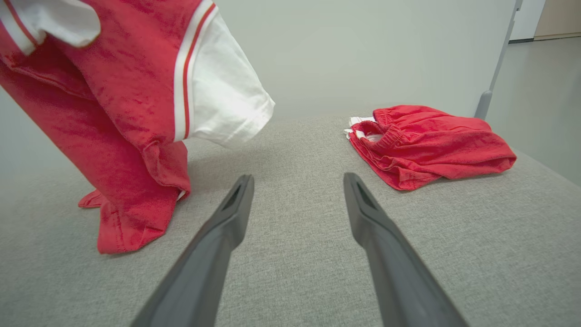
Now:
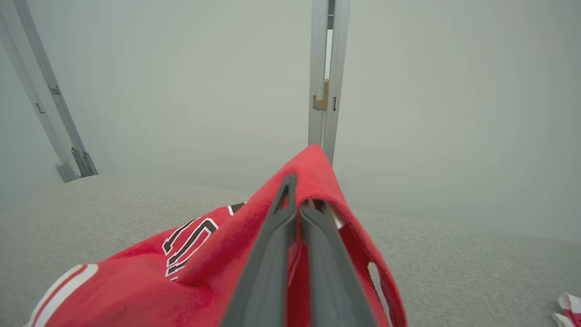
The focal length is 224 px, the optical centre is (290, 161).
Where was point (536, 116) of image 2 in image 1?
[352, 27]
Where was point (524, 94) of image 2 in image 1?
[338, 12]
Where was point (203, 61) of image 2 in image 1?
hidden
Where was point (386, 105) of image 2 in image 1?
[244, 46]
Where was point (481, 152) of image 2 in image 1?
[327, 67]
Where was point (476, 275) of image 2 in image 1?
[303, 129]
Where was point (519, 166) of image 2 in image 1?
[356, 70]
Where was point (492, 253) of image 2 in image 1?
[319, 118]
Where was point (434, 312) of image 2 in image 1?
[269, 151]
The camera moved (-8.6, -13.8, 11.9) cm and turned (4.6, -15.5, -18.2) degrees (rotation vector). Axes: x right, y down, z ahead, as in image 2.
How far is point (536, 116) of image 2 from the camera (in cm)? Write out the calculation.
Match in image 1: (352, 27)
Lens distortion: too large to triangulate
Depth by eye ≈ 46.2 cm
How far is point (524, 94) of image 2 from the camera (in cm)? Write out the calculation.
Match in image 1: (338, 12)
Lens distortion: too large to triangulate
Depth by eye ≈ 45.2 cm
